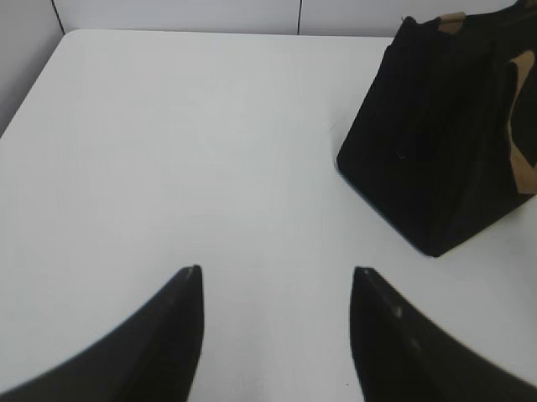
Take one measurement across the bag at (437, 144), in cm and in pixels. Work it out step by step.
True size ≈ 21.0 cm
Edge pixels: (437, 18), (437, 255)
Size in the image = 255 − 18 = 237 px
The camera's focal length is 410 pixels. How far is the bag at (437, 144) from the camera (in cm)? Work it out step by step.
Distance from the camera = focal length × true size ÷ size in the image = 410 × 21.0 ÷ 237 = 36.3 cm
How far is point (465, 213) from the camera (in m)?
0.364
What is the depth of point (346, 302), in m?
0.365
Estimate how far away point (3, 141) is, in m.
0.483
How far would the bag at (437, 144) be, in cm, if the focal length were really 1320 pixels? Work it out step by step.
Distance from the camera = focal length × true size ÷ size in the image = 1320 × 21.0 ÷ 237 = 117.0 cm
